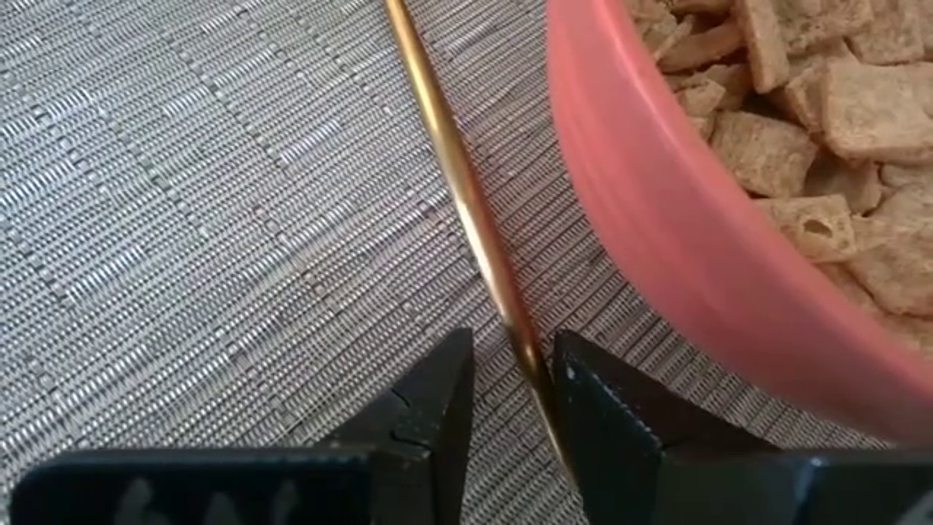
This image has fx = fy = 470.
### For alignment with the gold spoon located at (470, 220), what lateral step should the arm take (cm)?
To line the gripper up with the gold spoon located at (470, 220), it needs to move 1.0cm to the left.

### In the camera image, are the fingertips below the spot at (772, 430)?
No.

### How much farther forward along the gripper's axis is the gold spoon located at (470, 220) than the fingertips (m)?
Along the gripper's pointing direction, the gold spoon located at (470, 220) lies ahead of the fingertips by 0.012m.

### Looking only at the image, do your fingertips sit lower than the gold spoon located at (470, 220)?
Yes.

